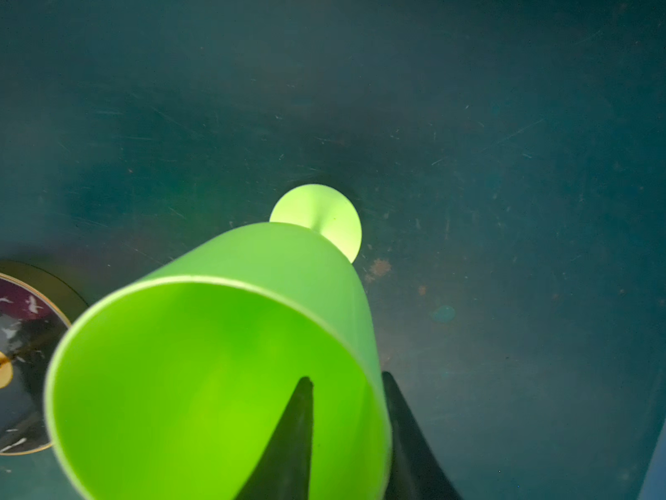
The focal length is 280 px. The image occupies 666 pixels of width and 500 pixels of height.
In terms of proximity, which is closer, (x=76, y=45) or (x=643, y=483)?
(x=76, y=45)

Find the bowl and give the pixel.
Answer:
(219, 368)

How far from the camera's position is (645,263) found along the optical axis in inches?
9.14

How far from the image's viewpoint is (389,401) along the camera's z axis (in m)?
0.09

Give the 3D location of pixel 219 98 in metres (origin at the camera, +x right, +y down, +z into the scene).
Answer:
(-0.084, -0.106, 0.204)

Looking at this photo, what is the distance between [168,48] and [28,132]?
0.400ft

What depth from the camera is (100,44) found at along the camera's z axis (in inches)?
7.72

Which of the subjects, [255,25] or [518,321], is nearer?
[255,25]

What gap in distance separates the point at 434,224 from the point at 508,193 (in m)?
0.06

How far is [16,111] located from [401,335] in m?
0.34

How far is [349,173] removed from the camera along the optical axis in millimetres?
217

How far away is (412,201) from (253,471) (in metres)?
0.20

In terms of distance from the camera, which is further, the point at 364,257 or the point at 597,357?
the point at 597,357

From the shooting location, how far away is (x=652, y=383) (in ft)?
0.85

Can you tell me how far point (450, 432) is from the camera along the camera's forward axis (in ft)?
0.90

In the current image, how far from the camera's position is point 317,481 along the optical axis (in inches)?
3.70

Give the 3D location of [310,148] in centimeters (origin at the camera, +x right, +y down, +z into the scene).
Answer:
(-1.7, -7.4, 21.3)

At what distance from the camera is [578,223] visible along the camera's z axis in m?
0.23
